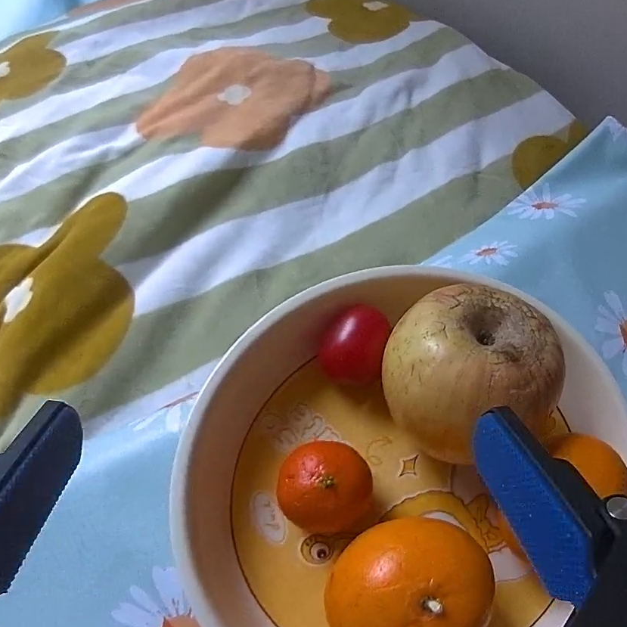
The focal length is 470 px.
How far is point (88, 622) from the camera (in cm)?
14.5
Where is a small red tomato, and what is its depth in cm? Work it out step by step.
Location: (356, 338)
Edge pixels: (345, 381), (362, 304)
Apparent size = √((362 − 345)² + (381 − 304)²) = 79 px
True size ≈ 3.4 cm
Distance from the camera = focal length × true size / apparent size = 470 × 3.4 / 79 = 20.2 cm
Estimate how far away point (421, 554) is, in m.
0.12
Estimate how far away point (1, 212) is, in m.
0.52
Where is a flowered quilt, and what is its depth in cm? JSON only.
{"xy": [75, 215], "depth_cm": 51.1}
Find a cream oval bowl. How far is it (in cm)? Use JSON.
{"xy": [200, 444], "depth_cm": 16.6}
